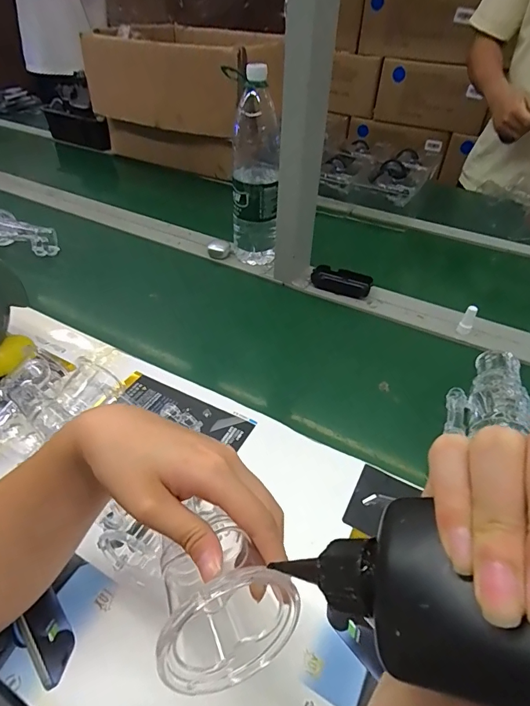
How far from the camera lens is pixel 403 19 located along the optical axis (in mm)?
1420

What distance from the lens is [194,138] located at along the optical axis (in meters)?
1.063

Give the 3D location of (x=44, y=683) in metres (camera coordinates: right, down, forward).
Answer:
(-0.175, 0.262, 0.322)

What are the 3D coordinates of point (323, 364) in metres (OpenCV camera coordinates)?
(0.150, 0.030, 1.033)

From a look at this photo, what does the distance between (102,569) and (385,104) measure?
5.893 ft

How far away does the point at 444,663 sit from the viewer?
0.118 m

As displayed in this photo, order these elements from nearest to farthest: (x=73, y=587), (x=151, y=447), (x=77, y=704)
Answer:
1. (x=151, y=447)
2. (x=77, y=704)
3. (x=73, y=587)

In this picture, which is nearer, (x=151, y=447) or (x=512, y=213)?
(x=151, y=447)

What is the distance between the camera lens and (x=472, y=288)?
1028mm

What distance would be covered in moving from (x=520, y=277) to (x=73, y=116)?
1.342 meters

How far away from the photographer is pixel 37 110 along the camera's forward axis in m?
1.599

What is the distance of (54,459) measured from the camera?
0.271m

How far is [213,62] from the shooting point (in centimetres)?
89.4

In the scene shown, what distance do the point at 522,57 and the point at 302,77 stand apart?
83.1 centimetres

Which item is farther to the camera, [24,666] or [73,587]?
[73,587]

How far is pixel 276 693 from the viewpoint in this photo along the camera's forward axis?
328mm

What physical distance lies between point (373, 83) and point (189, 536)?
5.936ft

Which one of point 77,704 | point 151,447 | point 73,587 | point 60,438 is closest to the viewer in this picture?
point 151,447

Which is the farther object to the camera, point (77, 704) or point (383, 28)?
point (383, 28)

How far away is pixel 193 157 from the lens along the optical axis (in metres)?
1.148

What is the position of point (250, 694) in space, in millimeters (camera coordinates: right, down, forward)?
(-12, 276, 329)

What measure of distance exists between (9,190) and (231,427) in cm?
98.2

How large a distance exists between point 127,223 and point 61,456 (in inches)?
31.96
